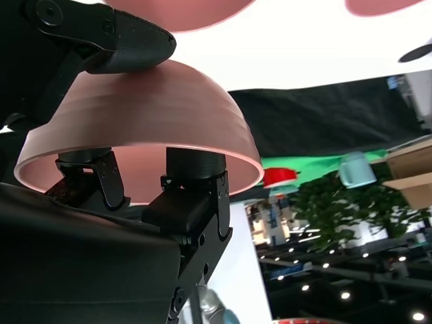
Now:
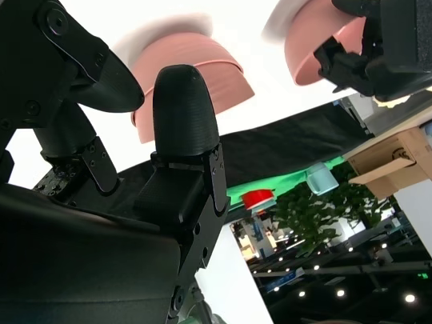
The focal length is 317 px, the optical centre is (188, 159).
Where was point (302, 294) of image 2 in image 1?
[305, 287]
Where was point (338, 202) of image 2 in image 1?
[364, 205]
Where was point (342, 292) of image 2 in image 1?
[346, 295]
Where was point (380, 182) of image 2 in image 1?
[419, 191]
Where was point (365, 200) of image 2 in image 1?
[393, 208]
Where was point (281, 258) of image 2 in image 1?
[291, 249]
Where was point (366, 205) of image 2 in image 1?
[393, 213]
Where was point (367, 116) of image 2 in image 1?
[423, 113]
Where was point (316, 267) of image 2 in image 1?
[325, 265]
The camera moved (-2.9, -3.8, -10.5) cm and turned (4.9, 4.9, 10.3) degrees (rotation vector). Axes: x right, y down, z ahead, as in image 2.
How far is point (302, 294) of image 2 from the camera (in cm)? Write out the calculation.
In image 1: (305, 287)
Lens distortion: small
Corrected for the turn = (305, 287) rotated by (-4.9, -4.9, -10.3) degrees = (302, 294)
Shift in x = 302 − 302 = 0 px, too small to triangulate
Estimated depth ≈ 517.8 cm
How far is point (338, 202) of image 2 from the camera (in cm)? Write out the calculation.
In image 1: (364, 205)
Lens distortion: small
Corrected for the turn = (364, 205) rotated by (-4.9, -4.9, -10.3) degrees = (339, 201)
Shift in x = 339 − 338 = 1 px, too small to triangulate
Estimated depth ≈ 412.9 cm
